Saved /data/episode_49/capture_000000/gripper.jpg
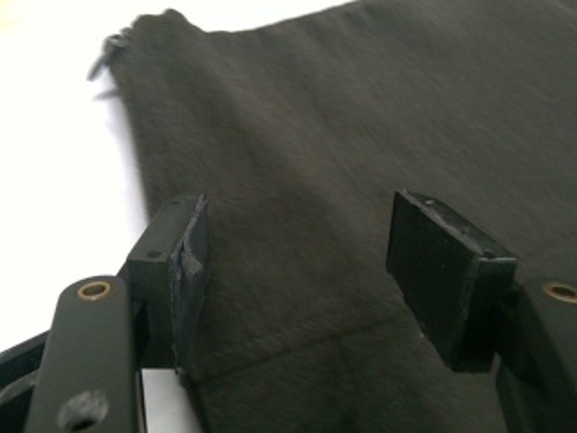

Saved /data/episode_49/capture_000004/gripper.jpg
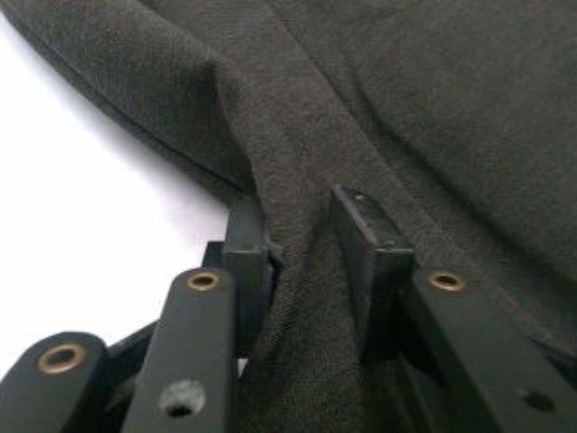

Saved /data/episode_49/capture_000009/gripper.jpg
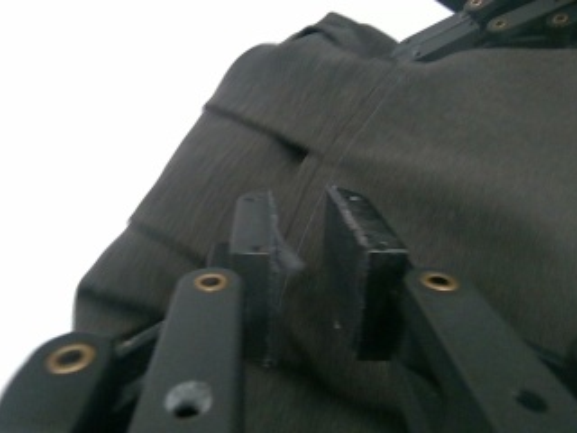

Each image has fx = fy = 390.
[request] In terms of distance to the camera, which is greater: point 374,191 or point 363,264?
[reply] point 374,191
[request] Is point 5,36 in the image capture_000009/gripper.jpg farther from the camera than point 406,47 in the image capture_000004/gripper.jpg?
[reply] yep
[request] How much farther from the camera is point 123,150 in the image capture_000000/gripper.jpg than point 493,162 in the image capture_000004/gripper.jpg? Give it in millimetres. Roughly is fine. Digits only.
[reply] 51
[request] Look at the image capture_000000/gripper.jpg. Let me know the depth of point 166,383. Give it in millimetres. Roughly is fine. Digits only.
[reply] 103
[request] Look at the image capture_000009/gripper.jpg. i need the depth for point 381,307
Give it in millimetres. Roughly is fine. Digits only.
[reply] 76
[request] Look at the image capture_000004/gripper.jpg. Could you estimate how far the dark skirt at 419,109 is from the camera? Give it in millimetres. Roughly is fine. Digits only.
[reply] 99
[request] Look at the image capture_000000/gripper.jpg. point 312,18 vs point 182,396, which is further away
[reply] point 312,18
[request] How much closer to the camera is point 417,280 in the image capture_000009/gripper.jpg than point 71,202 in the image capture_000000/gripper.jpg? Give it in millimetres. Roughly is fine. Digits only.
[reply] 64
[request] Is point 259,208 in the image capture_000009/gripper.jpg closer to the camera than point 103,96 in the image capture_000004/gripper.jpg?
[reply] yep
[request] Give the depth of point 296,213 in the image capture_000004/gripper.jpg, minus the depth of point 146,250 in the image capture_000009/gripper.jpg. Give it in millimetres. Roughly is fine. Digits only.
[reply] -33
